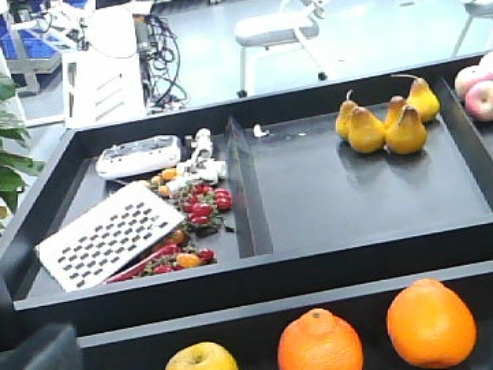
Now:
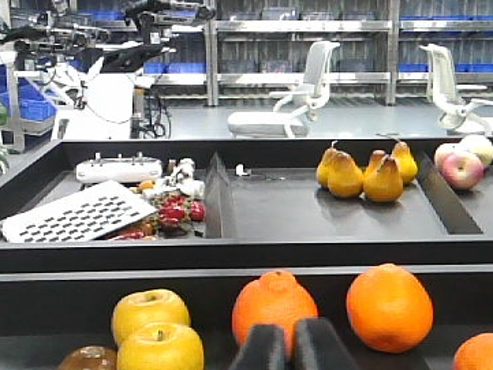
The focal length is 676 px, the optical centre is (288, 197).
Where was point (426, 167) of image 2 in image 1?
[448, 100]
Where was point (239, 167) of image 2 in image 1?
[257, 127]
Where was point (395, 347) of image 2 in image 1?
[441, 365]
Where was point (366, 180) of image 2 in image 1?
[388, 133]
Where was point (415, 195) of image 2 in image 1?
[441, 136]
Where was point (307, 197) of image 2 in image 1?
[330, 157]
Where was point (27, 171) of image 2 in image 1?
[51, 179]
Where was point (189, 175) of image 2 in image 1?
[208, 152]
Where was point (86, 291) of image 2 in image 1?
[136, 350]
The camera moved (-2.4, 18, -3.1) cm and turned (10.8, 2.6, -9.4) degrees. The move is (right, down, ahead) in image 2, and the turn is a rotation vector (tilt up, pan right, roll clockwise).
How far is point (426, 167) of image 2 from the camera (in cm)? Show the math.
Same point in image 1: (448, 100)
Lens distortion: small
Corrected for the turn = (448, 100) rotated by (-10.8, -2.6, 9.4) degrees = (418, 252)
Shift in y = 252 - 167 = 85 px
Pixels from centre = 252 - 197 = 55 px
Depth = (focal length * move down - pixels from centre * move ahead) / shift = (676 * 18 - 55 * (-3.1)) / 85 = (12168 - (-170.5)) / 85 = 12338.5 / 85 = 145.2 cm
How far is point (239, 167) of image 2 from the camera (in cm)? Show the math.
Same point in image 1: (257, 127)
Lens distortion: small
Corrected for the turn = (257, 127) rotated by (-10.8, -2.6, 9.4) degrees = (228, 248)
Shift in y = 248 - 167 = 81 px
Pixels from centre = 248 - 197 = 51 px
Depth = (focal length * move down - pixels from centre * move ahead) / shift = (676 * 18 - 51 * (-3.1)) / 81 = (12168 - (-158.1)) / 81 = 12326.1 / 81 = 152.2 cm
